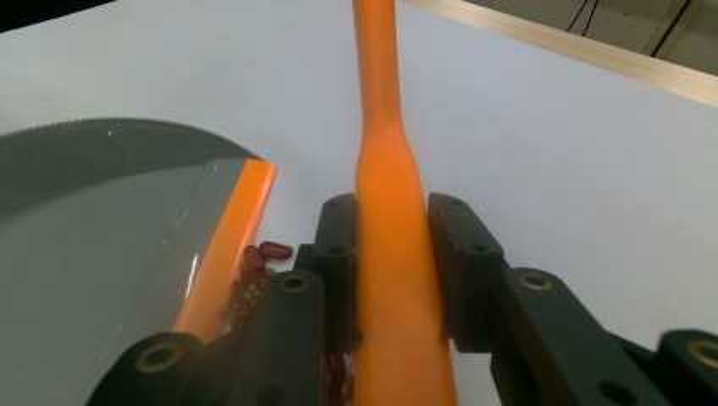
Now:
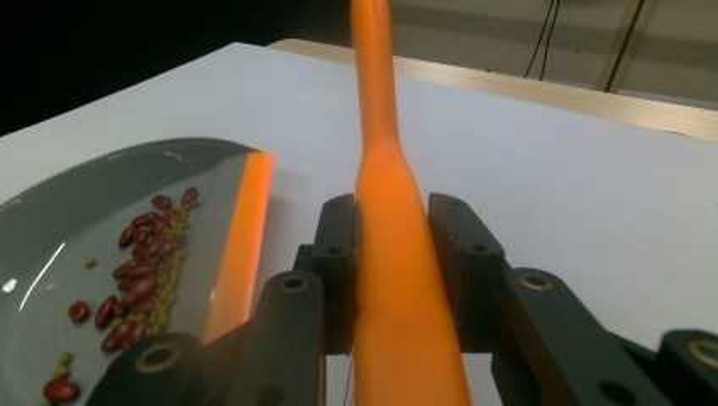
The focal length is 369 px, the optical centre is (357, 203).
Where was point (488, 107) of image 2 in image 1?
[556, 70]
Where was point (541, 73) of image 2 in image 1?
[583, 33]
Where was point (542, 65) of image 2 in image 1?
[586, 24]
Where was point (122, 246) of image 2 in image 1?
moved
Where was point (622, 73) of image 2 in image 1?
[670, 45]
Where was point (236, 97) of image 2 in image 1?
[261, 21]
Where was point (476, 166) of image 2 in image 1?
[543, 141]
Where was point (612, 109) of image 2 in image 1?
[694, 88]
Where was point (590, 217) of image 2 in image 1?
[677, 221]
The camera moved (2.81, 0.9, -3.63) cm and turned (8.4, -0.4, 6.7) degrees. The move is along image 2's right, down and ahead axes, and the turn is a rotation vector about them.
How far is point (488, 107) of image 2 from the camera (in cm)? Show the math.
In image 1: (556, 70)
Lens distortion: small
With the camera's turn undone = (556, 70) rotated by (-8.4, 0.4, -6.7) degrees = (537, 107)
Disparity in x = 537 - 488 = 49 px
Pixels from centre = 537 - 357 = 180 px
Depth = (focal length * move right - pixels from centre * move ahead) / disparity = (369 * 2.81 - 180 * (-3.63)) / 49 = (1036.89 - (-653.4)) / 49 = 1690.29 / 49 = 34.5 cm
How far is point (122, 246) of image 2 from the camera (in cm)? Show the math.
In image 1: it moved, so can't triangulate
Estimated depth ≈ 22.4 cm
